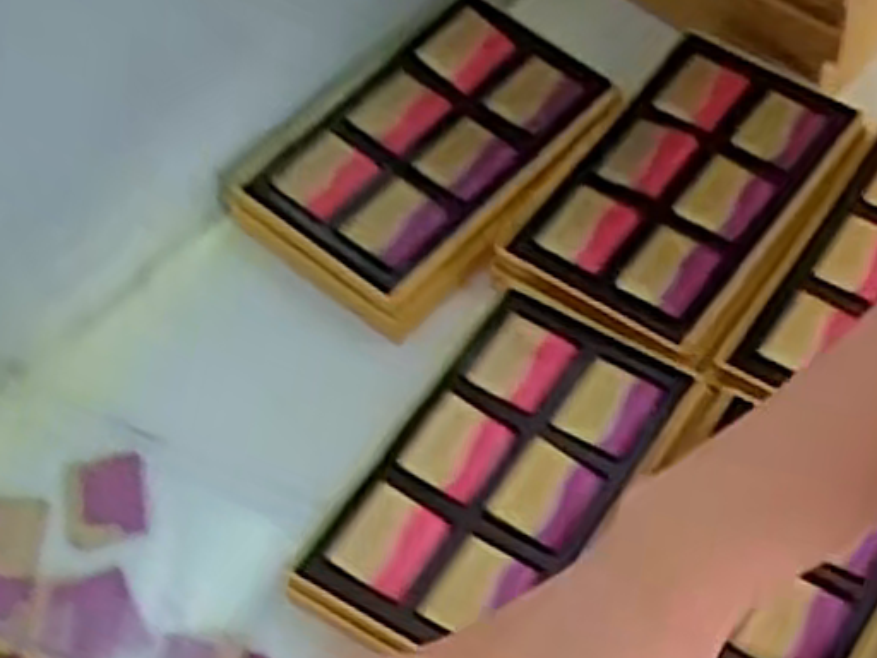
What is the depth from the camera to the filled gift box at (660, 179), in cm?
60.6
